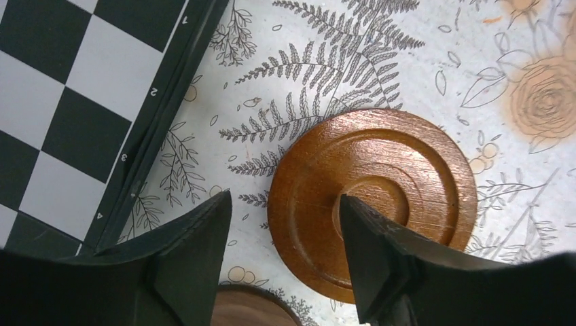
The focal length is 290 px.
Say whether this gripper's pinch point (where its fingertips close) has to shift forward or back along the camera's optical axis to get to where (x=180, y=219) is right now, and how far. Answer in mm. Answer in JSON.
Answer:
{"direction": "back", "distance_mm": 44}

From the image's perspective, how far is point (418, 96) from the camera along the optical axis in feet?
0.498

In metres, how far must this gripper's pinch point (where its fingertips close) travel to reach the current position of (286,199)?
0.005

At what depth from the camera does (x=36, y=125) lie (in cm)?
14.1

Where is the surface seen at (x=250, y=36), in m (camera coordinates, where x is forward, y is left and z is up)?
(0.149, 0.020, 0.067)

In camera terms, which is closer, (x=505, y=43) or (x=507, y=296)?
(x=507, y=296)

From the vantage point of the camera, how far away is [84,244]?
0.503ft

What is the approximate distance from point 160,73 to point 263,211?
88 mm

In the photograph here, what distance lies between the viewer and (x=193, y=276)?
9.5 cm

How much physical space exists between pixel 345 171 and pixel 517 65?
10.2 centimetres

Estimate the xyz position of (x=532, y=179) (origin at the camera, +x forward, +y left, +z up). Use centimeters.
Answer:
(15.8, -13.3, -0.7)

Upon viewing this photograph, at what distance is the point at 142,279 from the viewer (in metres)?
0.061

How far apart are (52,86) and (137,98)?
4.1 centimetres

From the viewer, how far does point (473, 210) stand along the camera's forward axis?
152 millimetres

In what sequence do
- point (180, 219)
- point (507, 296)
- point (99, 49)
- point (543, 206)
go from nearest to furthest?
point (507, 296)
point (180, 219)
point (99, 49)
point (543, 206)

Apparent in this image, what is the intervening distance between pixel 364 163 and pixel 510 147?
0.264ft

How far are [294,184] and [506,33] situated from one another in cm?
13.0

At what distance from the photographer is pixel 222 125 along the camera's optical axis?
0.159 meters

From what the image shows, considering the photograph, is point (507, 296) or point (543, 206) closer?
point (507, 296)

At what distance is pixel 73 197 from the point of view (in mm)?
148

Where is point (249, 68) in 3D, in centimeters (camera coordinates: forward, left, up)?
(15.2, 2.1, 5.1)

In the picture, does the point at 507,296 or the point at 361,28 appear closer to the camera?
the point at 507,296

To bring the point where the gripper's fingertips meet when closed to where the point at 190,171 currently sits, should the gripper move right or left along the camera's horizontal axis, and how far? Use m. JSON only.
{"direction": "left", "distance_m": 0.054}

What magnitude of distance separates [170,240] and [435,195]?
131mm

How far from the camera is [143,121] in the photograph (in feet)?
0.457

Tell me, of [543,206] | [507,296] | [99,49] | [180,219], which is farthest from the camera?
[543,206]

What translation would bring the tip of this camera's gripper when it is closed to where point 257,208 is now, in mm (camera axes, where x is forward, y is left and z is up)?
(18, 16, -6)
